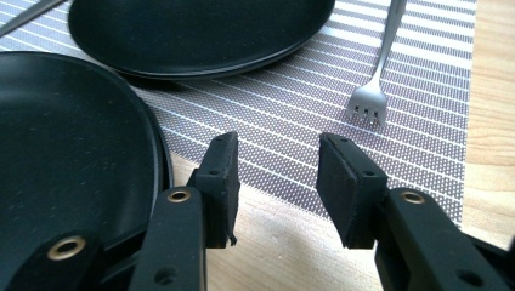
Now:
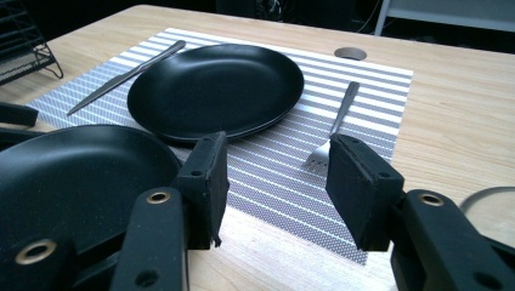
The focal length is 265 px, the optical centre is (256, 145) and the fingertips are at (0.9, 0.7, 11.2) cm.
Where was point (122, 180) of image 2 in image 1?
[58, 141]
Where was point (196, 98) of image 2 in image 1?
[175, 18]
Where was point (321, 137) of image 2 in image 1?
[361, 73]
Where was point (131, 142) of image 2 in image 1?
[71, 82]
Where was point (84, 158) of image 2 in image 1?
[1, 107]
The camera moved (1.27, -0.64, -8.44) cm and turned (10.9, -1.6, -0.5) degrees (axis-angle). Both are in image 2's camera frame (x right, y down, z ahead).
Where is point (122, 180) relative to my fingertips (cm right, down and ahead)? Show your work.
Same point in image 1: (58, 141)
Lens distortion: small
With the camera's turn undone = (58, 141) rotated by (-10.9, 1.6, 0.5) degrees = (66, 190)
Parallax in x = 66 - 122 = -56 px
Pixels from centre = 66 - 256 = -190 px
Depth = (focal length * move right - pixels from centre * move ahead) / parallax = (265 * 1.27 - (-190) * (-8.44)) / (-56) = (336.55 - 1603.6) / (-56) = -1267.05 / (-56) = 22.6 cm
Right of the camera = (x - centre x) * depth / focal length = (122 - 256) * 22.6 / 265 = -11.4 cm
Down from the camera = (y - centre y) * depth / focal length = (180 - 145) * 22.6 / 265 = 3.0 cm
From the fingertips = (right, down, depth) - fingertips = (-11.4, 3.0, 22.6) - (0.9, 0.7, 11.2) = (-12.3, 2.3, 11.4) cm
Would closing now pinch that exact spot? no
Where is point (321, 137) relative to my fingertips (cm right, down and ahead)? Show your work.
Same point in image 1: (361, 73)
Lens distortion: small
With the camera's turn undone = (361, 73) rotated by (-10.9, 1.6, 0.5) degrees = (367, 125)
Parallax in x = 367 - 321 = 46 px
Pixels from centre = 367 - 256 = 111 px
Depth = (focal length * move right - pixels from centre * move ahead) / parallax = (265 * 1.27 - 111 * (-8.44)) / 46 = (336.55 - (-936.84)) / 46 = 1273.39 / 46 = 27.7 cm
Right of the camera = (x - centre x) * depth / focal length = (321 - 256) * 27.7 / 265 = 6.8 cm
Down from the camera = (y - centre y) * depth / focal length = (137 - 145) * 27.7 / 265 = -0.8 cm
From the fingertips = (right, down, depth) - fingertips = (6.8, -0.8, 27.7) - (0.9, 0.7, 11.2) = (5.9, -1.5, 16.5) cm
Would closing now pinch that exact spot? no
